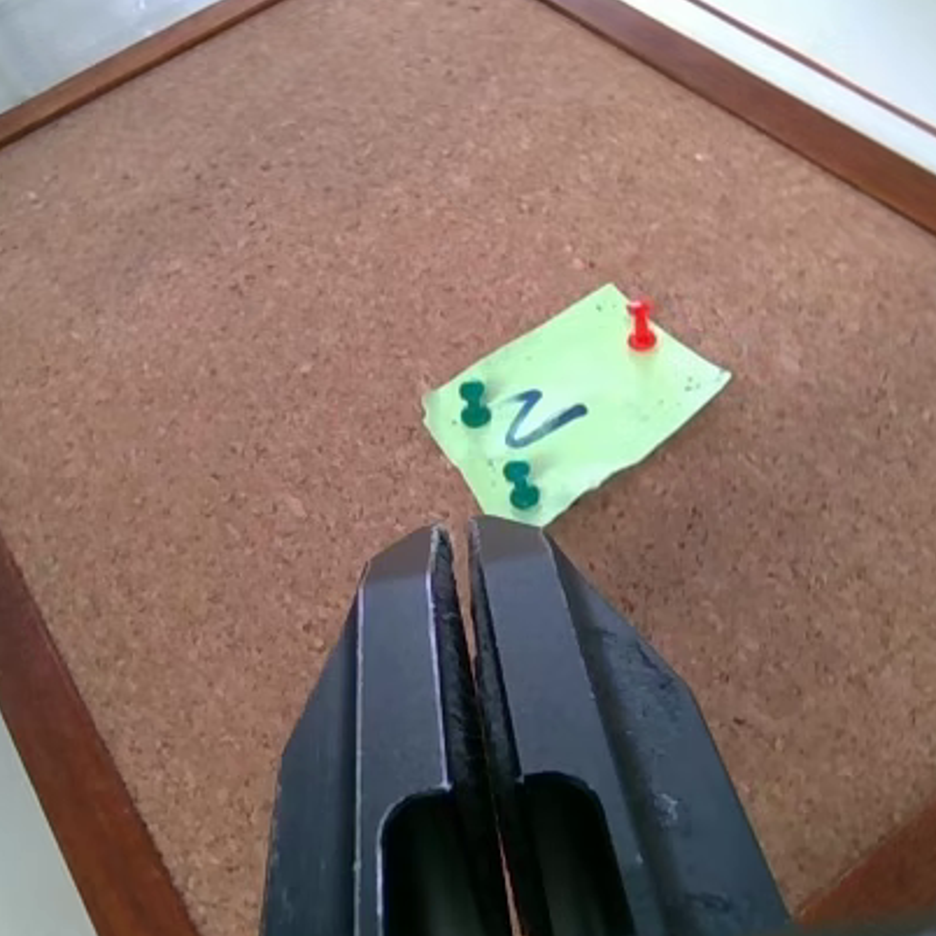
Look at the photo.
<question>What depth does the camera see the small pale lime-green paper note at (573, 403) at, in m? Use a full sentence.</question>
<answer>The small pale lime-green paper note at (573, 403) sits 0.245 metres from the camera.</answer>
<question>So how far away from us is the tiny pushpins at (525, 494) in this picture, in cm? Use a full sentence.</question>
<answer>The camera is separated from the tiny pushpins at (525, 494) by 23.3 centimetres.</answer>
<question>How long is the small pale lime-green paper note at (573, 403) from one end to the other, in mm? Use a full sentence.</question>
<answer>Based on the photo, the length of the small pale lime-green paper note at (573, 403) is estimated at 70 millimetres.</answer>
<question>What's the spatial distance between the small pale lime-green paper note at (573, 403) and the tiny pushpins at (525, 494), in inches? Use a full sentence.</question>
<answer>The small pale lime-green paper note at (573, 403) and the tiny pushpins at (525, 494) are 1.2 inches apart.</answer>
